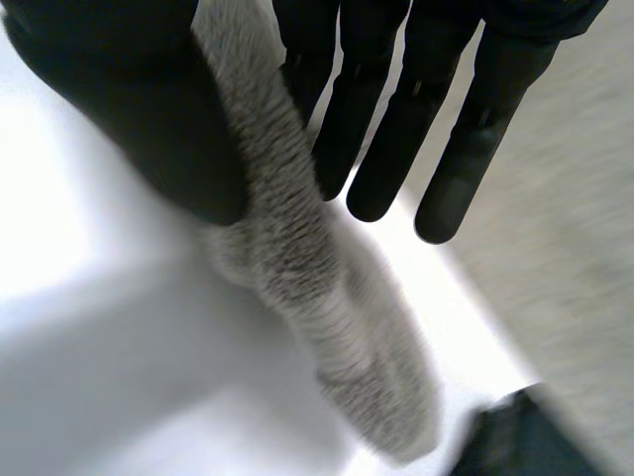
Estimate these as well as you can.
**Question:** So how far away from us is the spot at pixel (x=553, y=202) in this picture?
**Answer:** 52.8 cm.

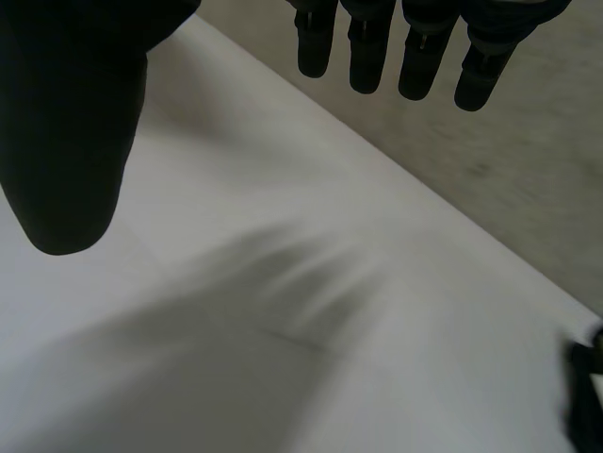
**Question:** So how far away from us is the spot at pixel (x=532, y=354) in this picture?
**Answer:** 32.1 cm.

